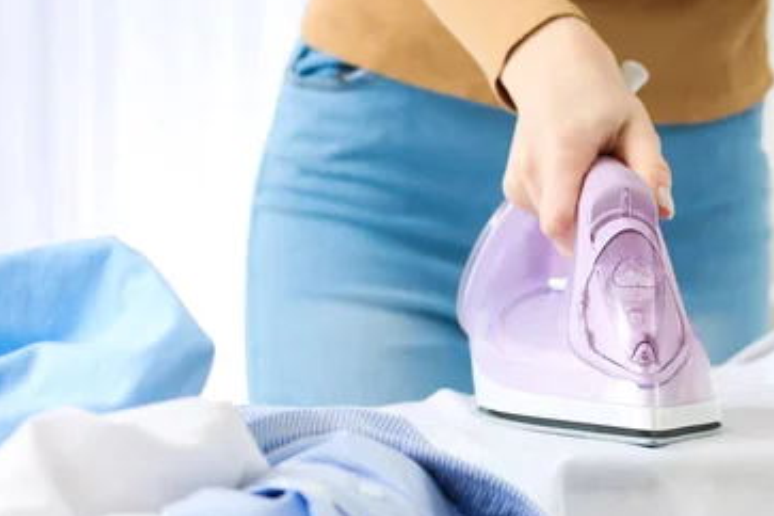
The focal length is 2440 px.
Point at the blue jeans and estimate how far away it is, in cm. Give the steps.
Position in the image: (423, 220)
Edge pixels: (248, 250), (764, 212)
Span in pixels = sqrt((764 - 248)^2 + (250 - 212)^2) = 517 px
Actual span ≈ 37.1 cm
Distance = focal length * actual span / span in pixels = 2440 * 37.1 / 517 = 175.1 cm
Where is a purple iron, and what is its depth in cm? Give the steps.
Position in the image: (587, 323)
Edge pixels: (508, 203), (664, 444)
Span in pixels = sqrt((664 - 508)^2 + (444 - 203)^2) = 287 px
Actual span ≈ 16.0 cm
Distance = focal length * actual span / span in pixels = 2440 * 16.0 / 287 = 136.0 cm
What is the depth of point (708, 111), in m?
1.816
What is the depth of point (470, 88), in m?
1.750
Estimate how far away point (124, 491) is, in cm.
108.5
